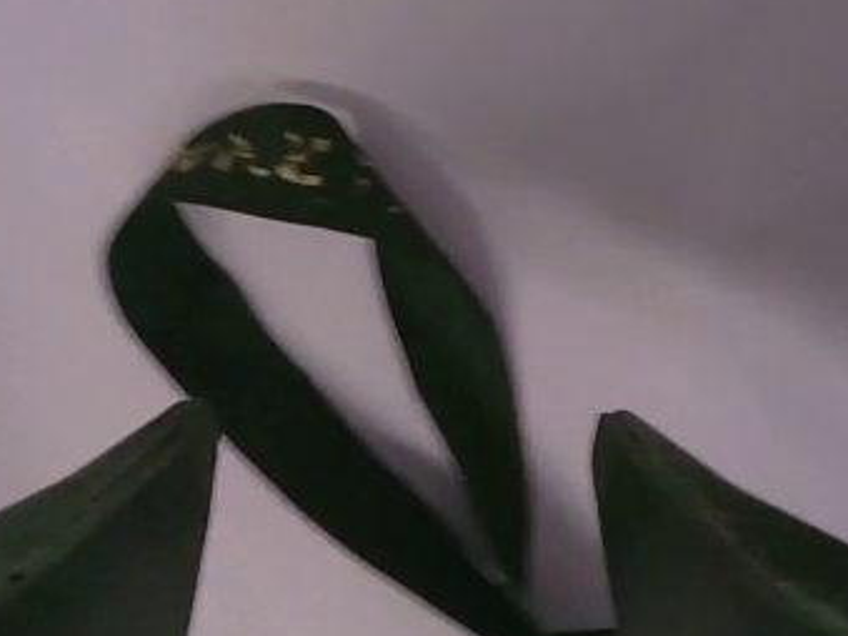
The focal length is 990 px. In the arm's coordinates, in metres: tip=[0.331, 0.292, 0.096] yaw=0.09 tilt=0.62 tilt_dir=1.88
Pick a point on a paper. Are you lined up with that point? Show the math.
Paper: pixel (734, 81)
Going straight down, the gripper lands at: (440, 341)
Error right in the picture ≈ 0.049 m
Error up in the picture ≈ 0.051 m
Picture right, in the arm's axes = (cos(yaw), sin(yaw)) = (cos(0.09), sin(0.09)) = (0.996, 0.090)
Picture up, in the arm's axes = (-sin(yaw), cos(yaw)) = (-0.090, 0.996)
Move = error right * picture right + error up * picture up = 0.049 * (0.996, 0.090) + 0.051 * (-0.090, 0.996) = (0.044, 0.055) m
Goal = tip + move = (0.331, 0.292) + (0.044, 0.055) = (0.375, 0.347) m
Distance to move = sqrt(0.044^2 + 0.055^2) = 0.070 m
Lined up (within 0.02 m)? 0.070 >= 0.02, so no
